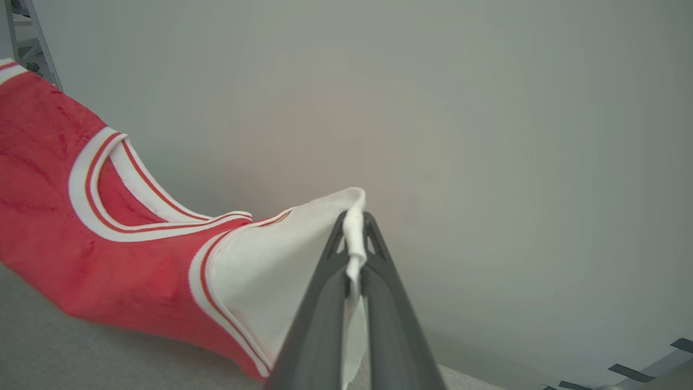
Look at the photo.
closer to camera: the point at x=518, y=209 or the point at x=143, y=140?
[a] the point at x=518, y=209
[b] the point at x=143, y=140
a
Which one's further back, the point at x=605, y=319 or the point at x=644, y=262?
[a] the point at x=644, y=262
[b] the point at x=605, y=319
b
How far back from the lens is the point at x=359, y=158?
[a] 181 millimetres
[b] 352 millimetres
b
Camera distance of the point at x=286, y=118?
[a] 177 millimetres
[b] 359 millimetres
b
What's the z-distance of the point at x=464, y=168 from the camera?
[a] 1146 millimetres
[b] 600 millimetres
[c] 314 millimetres
[d] 2189 millimetres
c
What's the distance between the point at x=286, y=118 and the point at x=644, y=262?
[a] 2266 millimetres
[b] 800 millimetres
[c] 475 millimetres
[d] 1346 millimetres
c
